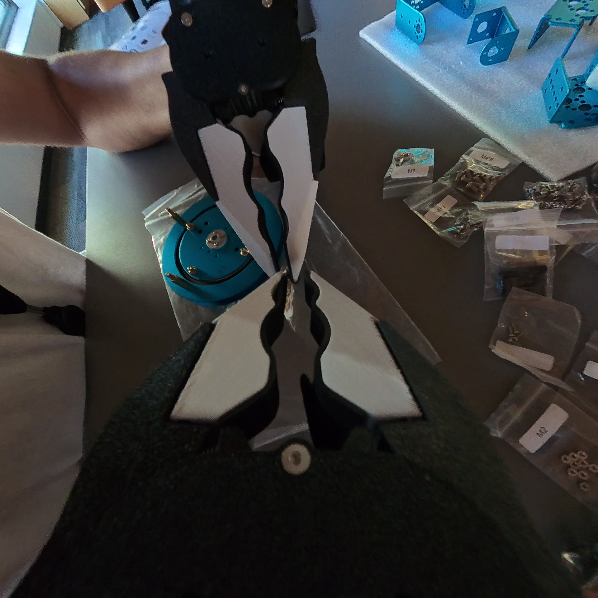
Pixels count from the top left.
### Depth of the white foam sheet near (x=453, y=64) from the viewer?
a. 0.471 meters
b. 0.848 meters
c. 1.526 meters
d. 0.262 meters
d

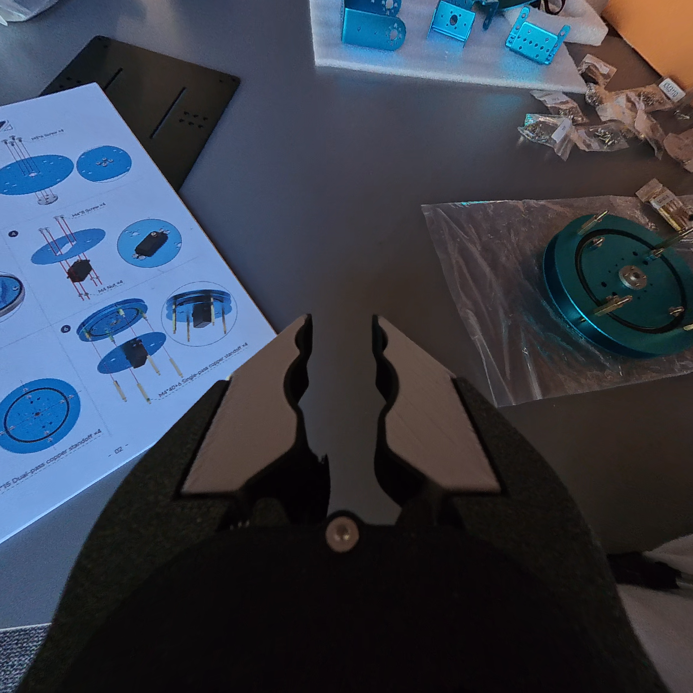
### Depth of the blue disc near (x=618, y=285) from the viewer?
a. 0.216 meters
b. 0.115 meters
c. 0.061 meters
a

